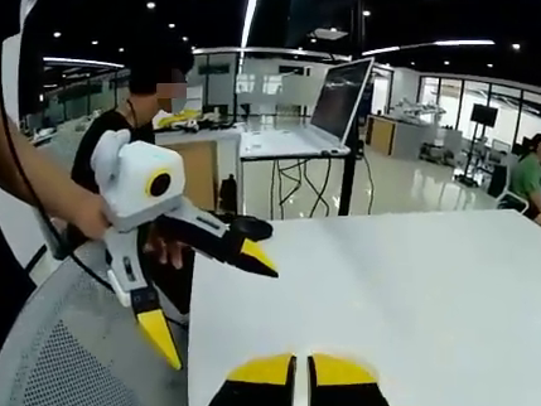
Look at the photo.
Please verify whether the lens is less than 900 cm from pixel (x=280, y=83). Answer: yes
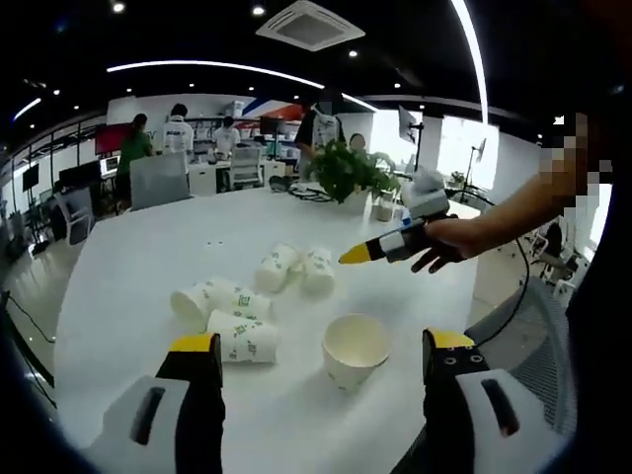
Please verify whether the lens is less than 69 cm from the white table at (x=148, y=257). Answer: yes
